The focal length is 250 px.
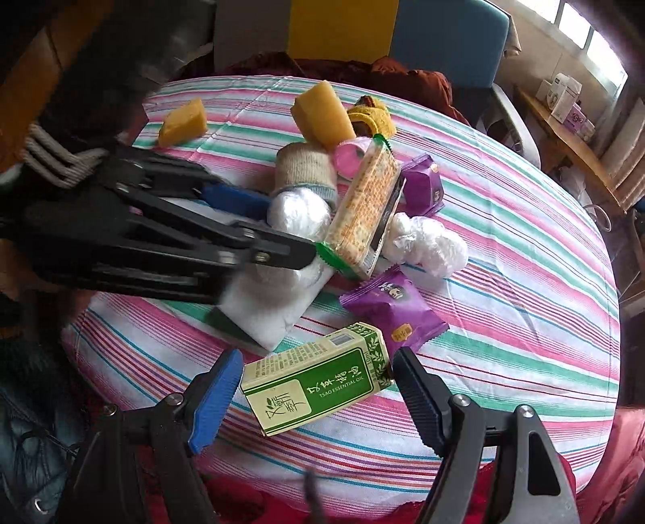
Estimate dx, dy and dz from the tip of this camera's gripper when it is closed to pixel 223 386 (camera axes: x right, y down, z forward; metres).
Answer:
(-0.039, 0.006, -0.040)

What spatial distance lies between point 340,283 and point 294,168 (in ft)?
0.369

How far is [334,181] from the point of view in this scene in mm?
221

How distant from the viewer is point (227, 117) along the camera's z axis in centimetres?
30.4

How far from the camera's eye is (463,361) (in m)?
0.182

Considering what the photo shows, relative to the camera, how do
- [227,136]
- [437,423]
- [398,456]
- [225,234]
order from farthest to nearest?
[227,136], [398,456], [225,234], [437,423]

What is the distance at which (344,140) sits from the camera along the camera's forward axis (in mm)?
219

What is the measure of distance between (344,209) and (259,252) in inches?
3.11

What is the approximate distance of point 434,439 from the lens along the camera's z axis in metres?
0.064

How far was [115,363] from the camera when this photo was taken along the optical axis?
0.570 feet

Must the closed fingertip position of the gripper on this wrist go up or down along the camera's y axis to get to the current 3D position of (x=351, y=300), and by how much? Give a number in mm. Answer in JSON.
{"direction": "up", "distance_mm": 23}

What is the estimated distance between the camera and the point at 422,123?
0.309m

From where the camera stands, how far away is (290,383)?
0.102m

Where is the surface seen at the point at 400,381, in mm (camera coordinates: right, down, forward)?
(39, 46, 104)

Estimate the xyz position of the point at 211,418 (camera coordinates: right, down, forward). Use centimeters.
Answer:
(-3.8, 4.9, 7.4)

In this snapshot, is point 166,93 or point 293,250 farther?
point 166,93

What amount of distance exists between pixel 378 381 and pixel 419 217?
14.8cm

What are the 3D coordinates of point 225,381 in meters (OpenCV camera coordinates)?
(-0.037, 0.041, 0.091)

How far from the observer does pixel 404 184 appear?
0.218 meters

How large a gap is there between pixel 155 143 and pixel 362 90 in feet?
1.211

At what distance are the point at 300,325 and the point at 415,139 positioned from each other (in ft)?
0.983

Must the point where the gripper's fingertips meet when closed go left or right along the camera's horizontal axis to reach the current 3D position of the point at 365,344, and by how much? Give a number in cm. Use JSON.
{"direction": "right", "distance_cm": 2.2}

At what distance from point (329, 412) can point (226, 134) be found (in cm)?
35.0

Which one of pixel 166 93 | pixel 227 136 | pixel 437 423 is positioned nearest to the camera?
pixel 437 423

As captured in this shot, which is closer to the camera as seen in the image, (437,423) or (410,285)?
(437,423)

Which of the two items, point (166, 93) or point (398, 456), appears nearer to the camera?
point (398, 456)

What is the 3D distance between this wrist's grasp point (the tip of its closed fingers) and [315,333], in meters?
0.062
